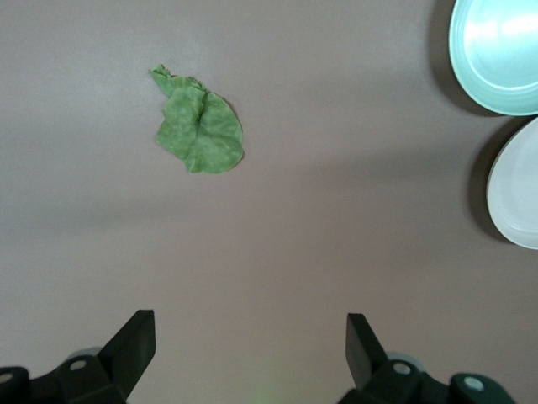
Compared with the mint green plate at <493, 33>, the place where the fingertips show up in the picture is lower.
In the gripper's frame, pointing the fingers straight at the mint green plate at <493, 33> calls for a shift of 10 inches right and 9 inches up.
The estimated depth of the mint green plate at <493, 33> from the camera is 15 inches.
